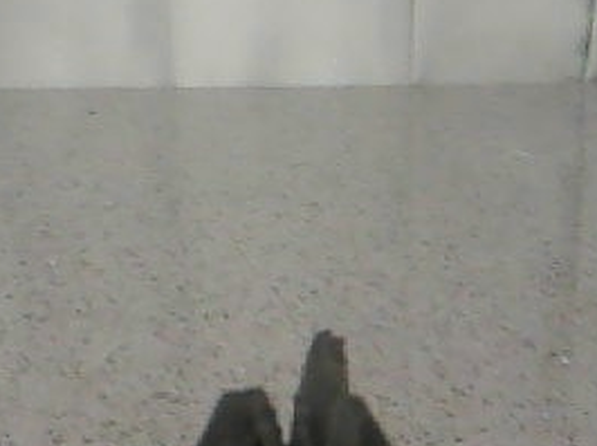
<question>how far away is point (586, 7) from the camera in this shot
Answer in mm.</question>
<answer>That's 732 millimeters.</answer>
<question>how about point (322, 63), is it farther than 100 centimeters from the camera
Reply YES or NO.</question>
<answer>NO</answer>
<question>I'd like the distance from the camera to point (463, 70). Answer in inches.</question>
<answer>Approximately 29.4 inches.</answer>
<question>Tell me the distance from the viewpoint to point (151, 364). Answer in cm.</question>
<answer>It's about 36.5 centimeters away.</answer>
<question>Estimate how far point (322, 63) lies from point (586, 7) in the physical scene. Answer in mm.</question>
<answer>Around 180 millimeters.</answer>
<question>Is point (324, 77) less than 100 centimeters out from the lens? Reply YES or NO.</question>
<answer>YES</answer>
